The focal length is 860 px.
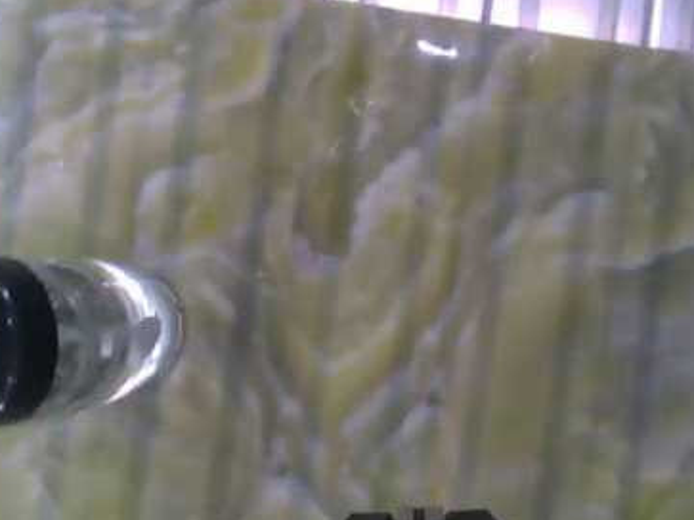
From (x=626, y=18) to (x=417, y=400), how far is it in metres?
0.218

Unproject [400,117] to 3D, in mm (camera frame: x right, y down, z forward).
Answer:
(27, -71, 430)

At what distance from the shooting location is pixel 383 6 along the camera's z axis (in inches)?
17.05

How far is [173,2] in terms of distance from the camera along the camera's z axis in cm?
44.1

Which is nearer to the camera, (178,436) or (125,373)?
(125,373)

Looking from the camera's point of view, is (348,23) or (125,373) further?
(348,23)

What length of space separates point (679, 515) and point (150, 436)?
26.4cm

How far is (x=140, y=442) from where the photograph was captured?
43.5 centimetres

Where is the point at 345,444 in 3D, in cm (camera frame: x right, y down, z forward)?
(-0.1, 9.1, 42.6)

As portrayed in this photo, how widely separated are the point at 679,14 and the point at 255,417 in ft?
0.957

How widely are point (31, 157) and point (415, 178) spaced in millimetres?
188

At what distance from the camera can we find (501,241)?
1.389 ft

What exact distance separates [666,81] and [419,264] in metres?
0.153

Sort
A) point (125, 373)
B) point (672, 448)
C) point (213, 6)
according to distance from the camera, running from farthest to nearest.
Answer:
1. point (213, 6)
2. point (672, 448)
3. point (125, 373)

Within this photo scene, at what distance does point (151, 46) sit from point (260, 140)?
0.230 ft

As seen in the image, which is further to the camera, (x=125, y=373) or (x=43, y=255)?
(x=43, y=255)

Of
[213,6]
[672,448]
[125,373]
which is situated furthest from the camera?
[213,6]

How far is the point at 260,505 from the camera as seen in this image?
1.406ft

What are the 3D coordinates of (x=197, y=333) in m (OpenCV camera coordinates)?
(-0.073, 0.036, 0.435)

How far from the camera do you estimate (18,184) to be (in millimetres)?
444

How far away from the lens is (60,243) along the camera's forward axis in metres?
0.442

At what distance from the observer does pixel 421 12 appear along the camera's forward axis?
43.1cm

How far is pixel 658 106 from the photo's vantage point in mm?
420
